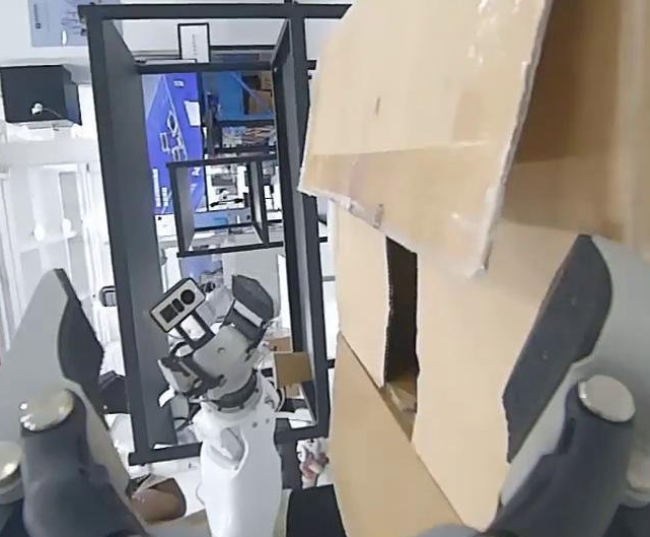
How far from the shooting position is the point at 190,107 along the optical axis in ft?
11.155

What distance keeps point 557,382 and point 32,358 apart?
9.2cm

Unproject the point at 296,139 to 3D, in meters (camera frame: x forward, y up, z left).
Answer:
(0.931, 0.238, 0.058)

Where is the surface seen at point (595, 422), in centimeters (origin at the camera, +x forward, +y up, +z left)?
(7.1, -2.3, -3.9)

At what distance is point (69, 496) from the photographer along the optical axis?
7.0 centimetres

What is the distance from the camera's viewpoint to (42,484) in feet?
0.235

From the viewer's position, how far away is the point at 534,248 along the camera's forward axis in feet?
0.475

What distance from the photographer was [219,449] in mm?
621

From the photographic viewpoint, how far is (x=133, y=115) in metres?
0.951

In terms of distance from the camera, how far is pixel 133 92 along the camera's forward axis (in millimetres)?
968

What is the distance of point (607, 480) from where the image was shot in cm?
6.7

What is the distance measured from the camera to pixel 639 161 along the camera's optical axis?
4.35 inches

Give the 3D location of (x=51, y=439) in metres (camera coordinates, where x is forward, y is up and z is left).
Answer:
(0.077, -0.026, 0.041)
